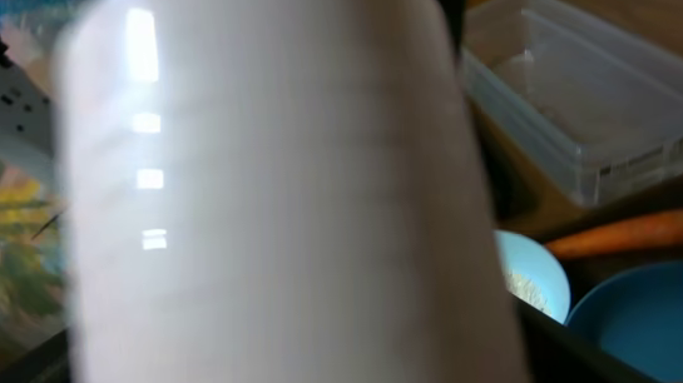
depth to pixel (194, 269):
6.1 cm
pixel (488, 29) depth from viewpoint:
58.9 cm
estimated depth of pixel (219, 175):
6.2 cm
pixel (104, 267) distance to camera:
6.8 cm
